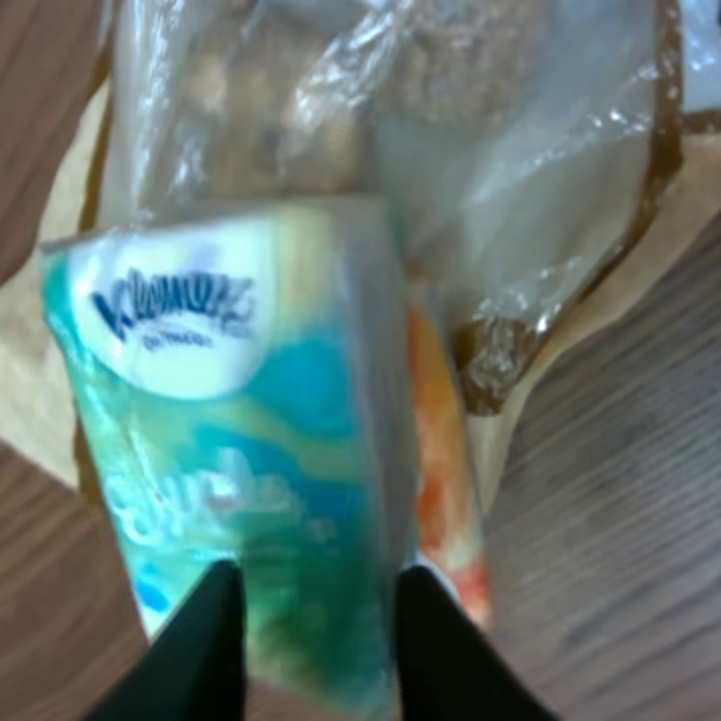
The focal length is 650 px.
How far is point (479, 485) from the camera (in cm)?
14.7
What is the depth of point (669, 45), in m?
0.118
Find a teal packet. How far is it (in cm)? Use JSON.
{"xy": [227, 319], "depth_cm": 8.1}
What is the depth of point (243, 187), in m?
0.138
